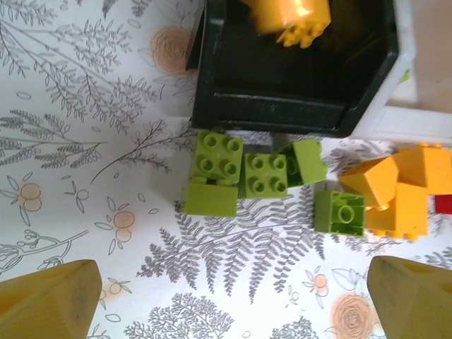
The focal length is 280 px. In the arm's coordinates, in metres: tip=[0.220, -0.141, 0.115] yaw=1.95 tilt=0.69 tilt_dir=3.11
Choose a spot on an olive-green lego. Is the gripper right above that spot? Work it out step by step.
Olive-green lego: at (340, 213)
Where the gripper would land: (185, 244)
Gap right in the image ≈ 0.117 m
Gap up in the image ≈ 0.020 m
Image right, in the arm's axes = (cos(yaw), sin(yaw)) = (cos(1.95), sin(1.95)) = (-0.370, 0.929)
Image up, in the arm's axes = (-sin(yaw), cos(yaw)) = (-0.929, -0.370)
Move = gap right × image right + gap up × image up = 0.117 × (-0.370, 0.929) + 0.020 × (-0.929, -0.370) = (-0.062, 0.101) m
New position = tip + move = (0.220, -0.141) + (-0.062, 0.101) = (0.158, -0.040) m
Distance to move = √((-0.062)² + 0.101²) = 0.119 m
Lined up (within 0.02 m)? 0.119 ≥ 0.02, so no
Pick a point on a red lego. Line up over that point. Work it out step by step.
Red lego: at (441, 206)
Where the gripper would land: (185, 244)
Gap right in the image ≈ 0.237 m
Gap up in the image ≈ 0.025 m
Image right, in the arm's axes = (cos(yaw), sin(yaw)) = (cos(1.95), sin(1.95)) = (-0.370, 0.929)
Image up, in the arm's axes = (-sin(yaw), cos(yaw)) = (-0.929, -0.370)
Move = gap right × image right + gap up × image up = 0.237 × (-0.370, 0.929) + 0.025 × (-0.929, -0.370) = (-0.111, 0.211) m
New position = tip + move = (0.220, -0.141) + (-0.111, 0.211) = (0.109, 0.070) m
Distance to move = √((-0.111)² + 0.211²) = 0.238 m
Already lined up (within 0.02 m)? 0.238 ≥ 0.02, so no
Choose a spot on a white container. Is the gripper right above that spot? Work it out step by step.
White container: at (417, 116)
Where the gripper would land: (185, 244)
Gap right in the image ≈ 0.171 m
Gap up in the image ≈ 0.094 m
Image right, in the arm's axes = (cos(yaw), sin(yaw)) = (cos(1.95), sin(1.95)) = (-0.370, 0.929)
Image up, in the arm's axes = (-sin(yaw), cos(yaw)) = (-0.929, -0.370)
Move = gap right × image right + gap up × image up = 0.171 × (-0.370, 0.929) + 0.094 × (-0.929, -0.370) = (-0.151, 0.124) m
New position = tip + move = (0.220, -0.141) + (-0.151, 0.124) = (0.069, -0.017) m
Distance to move = √((-0.151)² + 0.124²) = 0.195 m
Lined up (within 0.02 m)? 0.195 ≥ 0.02, so no
